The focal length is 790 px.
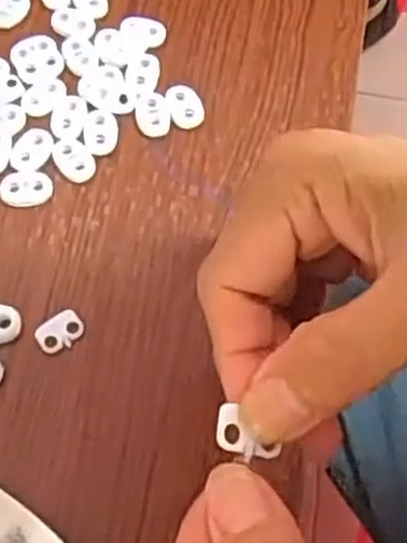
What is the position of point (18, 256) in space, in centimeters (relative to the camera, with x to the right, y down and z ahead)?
(-7.8, -0.6, 32.9)

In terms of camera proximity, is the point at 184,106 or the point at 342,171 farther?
the point at 184,106

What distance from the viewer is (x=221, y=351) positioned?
0.22 meters

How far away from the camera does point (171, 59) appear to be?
37.0cm

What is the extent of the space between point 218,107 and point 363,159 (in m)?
0.16

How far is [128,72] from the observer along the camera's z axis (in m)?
0.36

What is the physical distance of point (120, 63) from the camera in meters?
0.36

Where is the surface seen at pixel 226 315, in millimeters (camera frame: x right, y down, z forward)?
(6, 12, 223)

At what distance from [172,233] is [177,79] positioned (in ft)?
0.26

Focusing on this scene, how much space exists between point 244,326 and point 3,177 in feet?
0.53

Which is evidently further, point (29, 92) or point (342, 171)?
point (29, 92)

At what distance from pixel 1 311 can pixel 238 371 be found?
0.13 m

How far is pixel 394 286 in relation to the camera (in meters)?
0.20

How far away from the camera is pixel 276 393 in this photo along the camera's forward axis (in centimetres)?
21.6

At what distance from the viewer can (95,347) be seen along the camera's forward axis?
12.46 inches

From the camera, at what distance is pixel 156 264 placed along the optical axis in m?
0.34

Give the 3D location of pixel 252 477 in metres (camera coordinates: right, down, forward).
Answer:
(0.012, 0.052, 0.214)

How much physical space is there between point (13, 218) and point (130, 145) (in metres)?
0.06

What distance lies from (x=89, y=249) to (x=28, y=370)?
2.27 inches

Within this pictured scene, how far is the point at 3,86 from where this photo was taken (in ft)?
1.17
